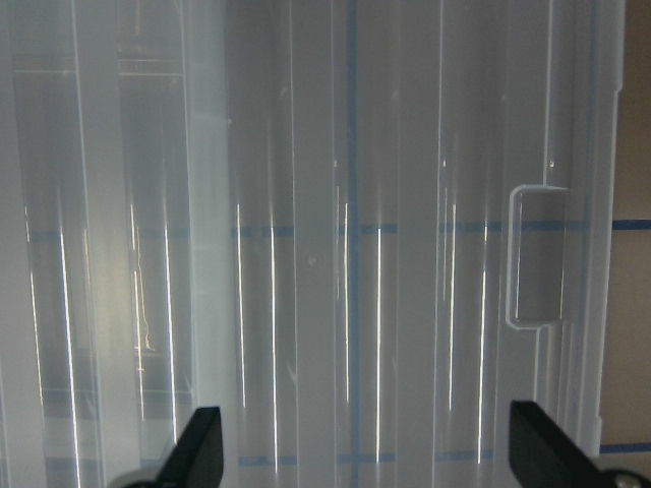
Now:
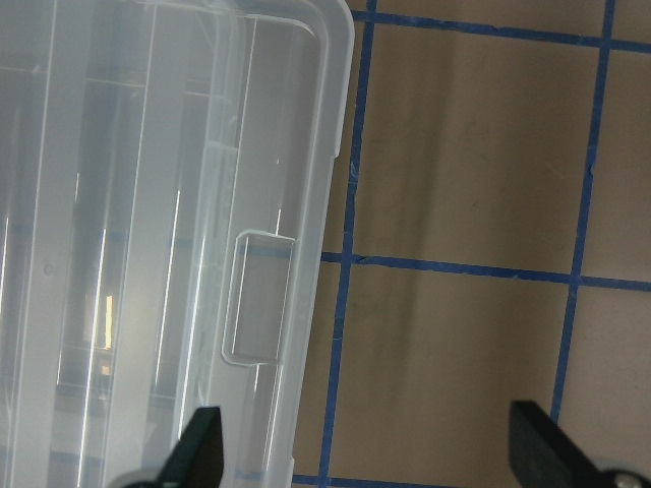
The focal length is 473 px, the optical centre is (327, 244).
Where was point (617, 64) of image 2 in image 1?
out of view
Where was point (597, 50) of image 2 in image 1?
out of view
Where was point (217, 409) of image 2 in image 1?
on the gripper
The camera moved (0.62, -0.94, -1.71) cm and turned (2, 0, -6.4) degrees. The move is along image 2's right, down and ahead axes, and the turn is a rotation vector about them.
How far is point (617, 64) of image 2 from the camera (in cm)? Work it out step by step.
In image 1: out of view, so can't triangulate
Depth by eye: about 46.9 cm
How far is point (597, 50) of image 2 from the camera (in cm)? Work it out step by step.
In image 1: out of view, so can't triangulate
Depth by eye: about 46.7 cm
